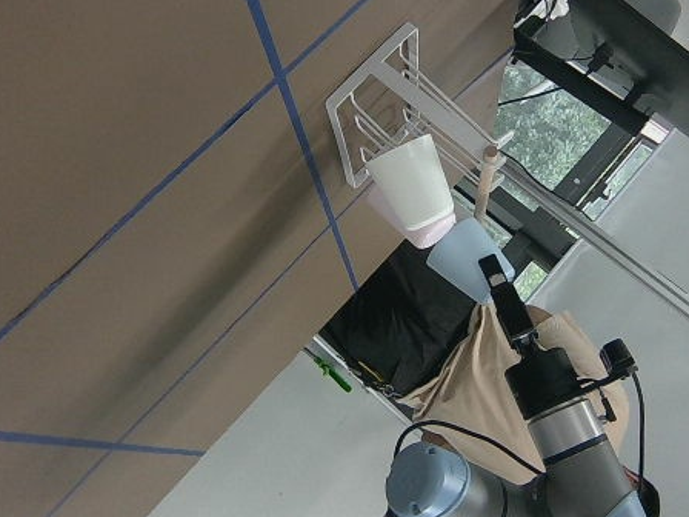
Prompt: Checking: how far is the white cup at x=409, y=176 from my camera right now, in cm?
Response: The depth of the white cup at x=409, y=176 is 71.2 cm.

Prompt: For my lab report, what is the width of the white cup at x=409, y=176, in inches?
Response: The physical width of the white cup at x=409, y=176 comes out to 2.5 in.

